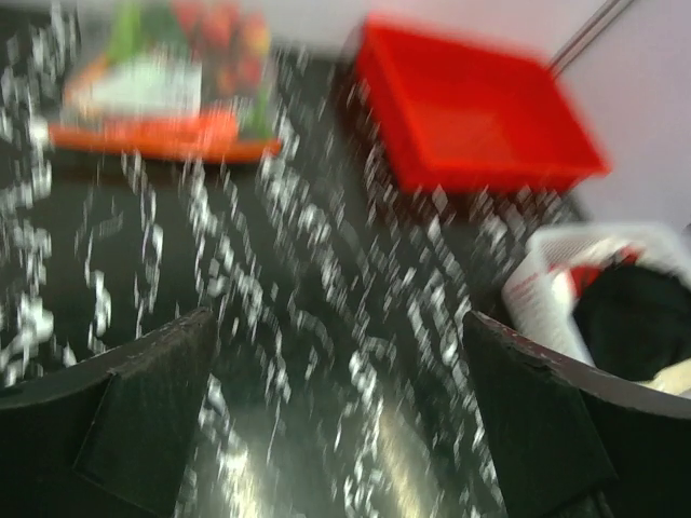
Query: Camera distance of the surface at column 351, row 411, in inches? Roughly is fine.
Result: 18 inches
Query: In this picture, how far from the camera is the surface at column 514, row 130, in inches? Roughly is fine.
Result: 32 inches
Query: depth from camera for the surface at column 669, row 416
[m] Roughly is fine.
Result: 0.06 metres
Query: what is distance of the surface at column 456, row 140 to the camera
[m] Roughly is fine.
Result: 0.73 metres
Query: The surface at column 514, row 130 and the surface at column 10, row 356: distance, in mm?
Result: 845 millimetres
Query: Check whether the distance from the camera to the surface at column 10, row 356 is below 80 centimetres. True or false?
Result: True
